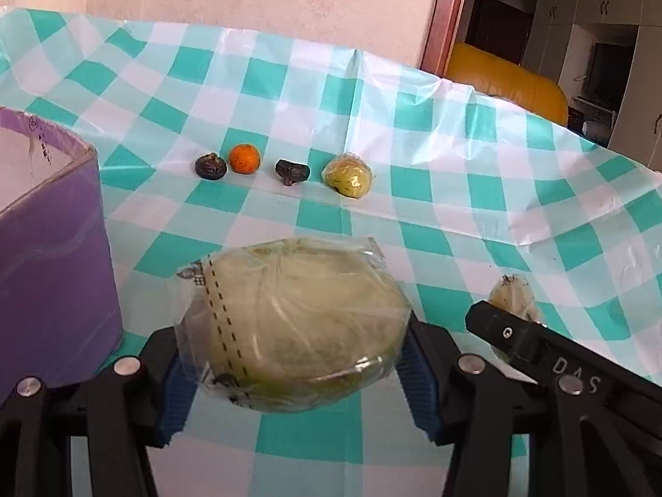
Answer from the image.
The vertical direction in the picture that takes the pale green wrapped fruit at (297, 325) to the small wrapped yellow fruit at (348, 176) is up.
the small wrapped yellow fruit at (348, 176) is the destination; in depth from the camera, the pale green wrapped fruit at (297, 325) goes farther
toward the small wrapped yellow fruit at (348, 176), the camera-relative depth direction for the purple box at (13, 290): farther
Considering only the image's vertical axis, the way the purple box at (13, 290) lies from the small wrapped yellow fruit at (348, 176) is down.
